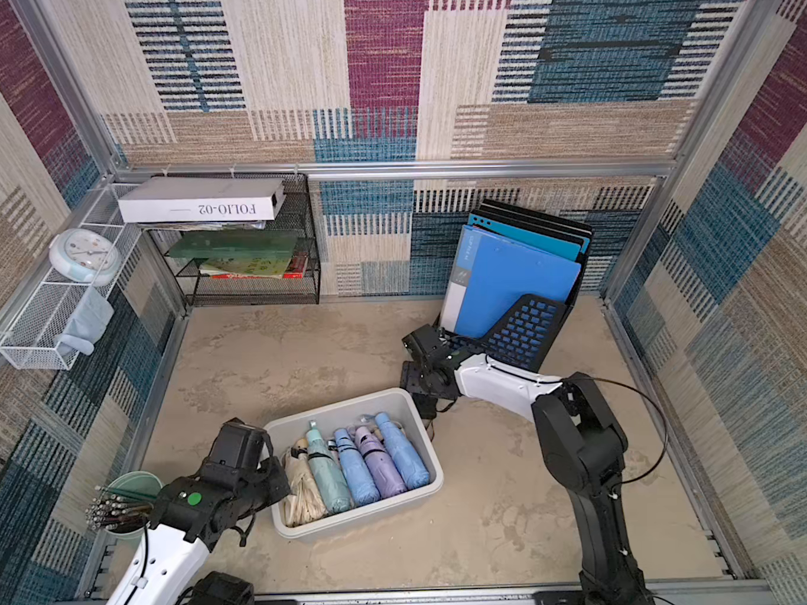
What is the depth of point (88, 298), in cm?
70.9
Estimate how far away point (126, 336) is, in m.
1.01
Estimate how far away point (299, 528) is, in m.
0.72
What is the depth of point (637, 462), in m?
0.93
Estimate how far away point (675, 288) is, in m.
1.00
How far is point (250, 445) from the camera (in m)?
0.60
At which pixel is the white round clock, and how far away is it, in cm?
(91, 256), 76.9 cm
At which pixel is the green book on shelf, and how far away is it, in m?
(214, 250), 0.950 m
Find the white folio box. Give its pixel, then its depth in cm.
(197, 205), 80.1 cm
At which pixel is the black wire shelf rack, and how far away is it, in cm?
(275, 260), 104.3 cm
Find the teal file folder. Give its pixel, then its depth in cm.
(474, 219), 96.0 cm
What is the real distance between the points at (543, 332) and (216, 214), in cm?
66.8
